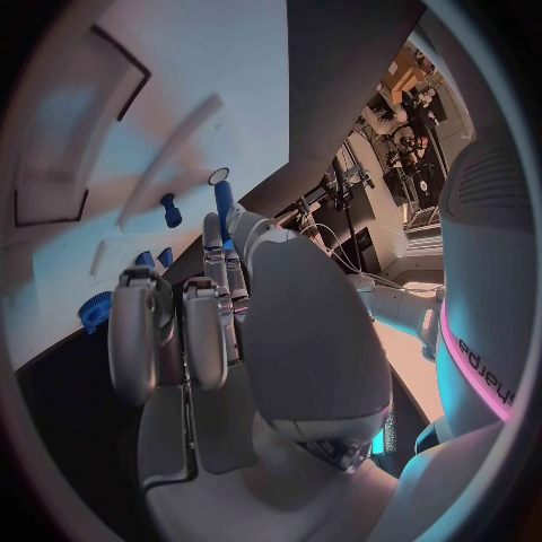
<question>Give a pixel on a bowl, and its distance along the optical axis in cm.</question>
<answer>The camera can't see the bowl from here.</answer>
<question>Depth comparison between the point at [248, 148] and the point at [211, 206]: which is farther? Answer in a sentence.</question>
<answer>The point at [211, 206], it's more distant.</answer>
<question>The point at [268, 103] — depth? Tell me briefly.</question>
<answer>Around 8.9 cm.</answer>
